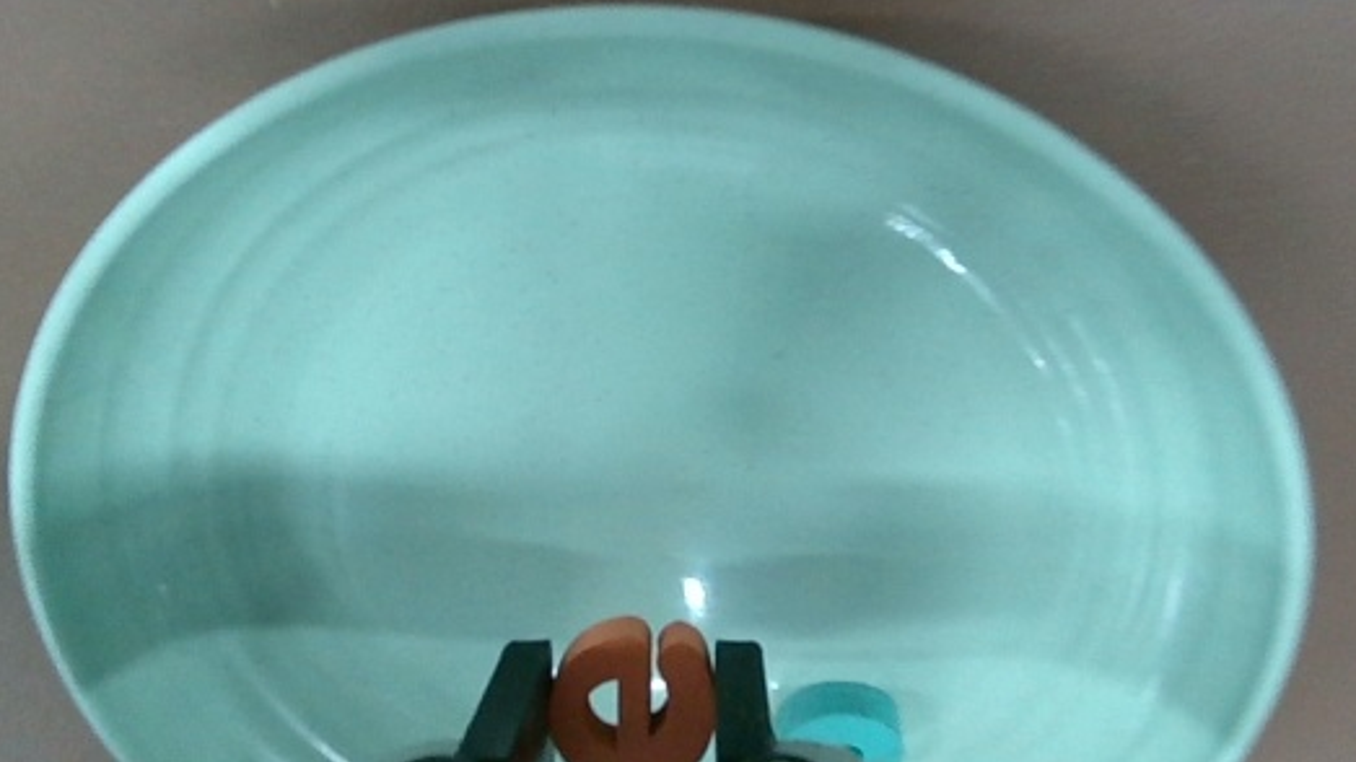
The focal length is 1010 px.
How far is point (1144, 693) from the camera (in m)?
0.170
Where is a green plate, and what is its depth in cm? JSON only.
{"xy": [537, 322], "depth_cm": 15.6}
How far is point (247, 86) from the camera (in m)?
0.145
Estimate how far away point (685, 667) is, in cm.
14.9
